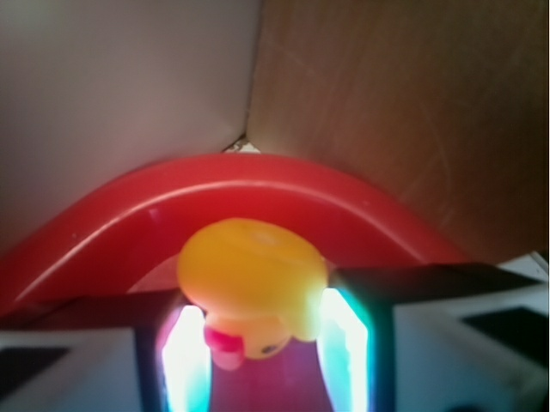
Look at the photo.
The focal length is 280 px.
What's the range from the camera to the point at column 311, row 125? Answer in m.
0.073 m
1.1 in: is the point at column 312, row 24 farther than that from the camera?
Yes
